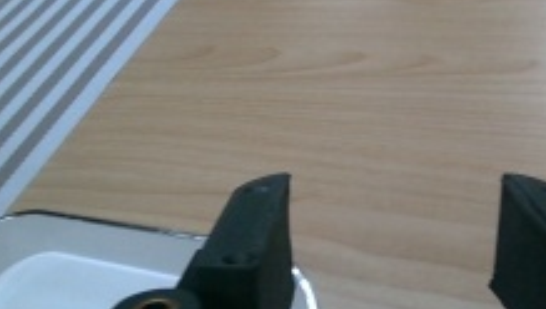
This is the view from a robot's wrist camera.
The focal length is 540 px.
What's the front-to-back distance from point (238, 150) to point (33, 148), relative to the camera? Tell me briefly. Subtracting the depth of point (238, 150) from that of point (33, 148) gives 0.046m.
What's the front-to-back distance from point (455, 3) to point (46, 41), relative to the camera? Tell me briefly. Subtracting the depth of point (455, 3) from that of point (46, 41) gives 0.095m.
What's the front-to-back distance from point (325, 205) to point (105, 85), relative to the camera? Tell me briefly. Subtracting the depth of point (325, 205) from that of point (105, 85) gives 0.105m.
